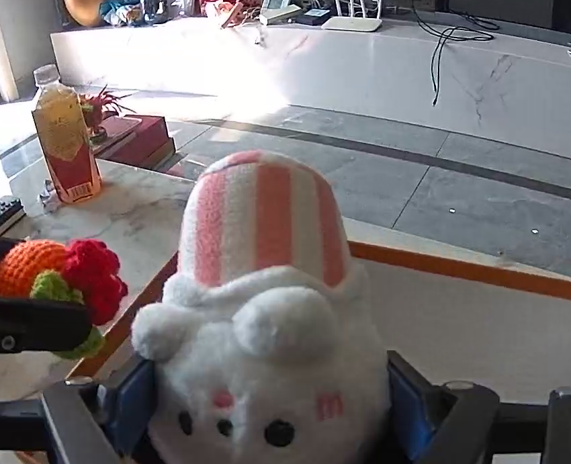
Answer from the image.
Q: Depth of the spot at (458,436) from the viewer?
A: The range from the camera to the spot at (458,436) is 2.9 inches.
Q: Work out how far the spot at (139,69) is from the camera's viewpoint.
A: The distance between the camera and the spot at (139,69) comes out to 81.7 inches.
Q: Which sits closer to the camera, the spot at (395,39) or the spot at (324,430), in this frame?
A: Of the spot at (324,430) and the spot at (395,39), the one nearer the lens is the spot at (324,430).
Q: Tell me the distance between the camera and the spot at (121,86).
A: From where the picture was taken, the spot at (121,86) is about 86.2 inches away.
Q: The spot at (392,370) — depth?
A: The camera is separated from the spot at (392,370) by 4.5 inches.
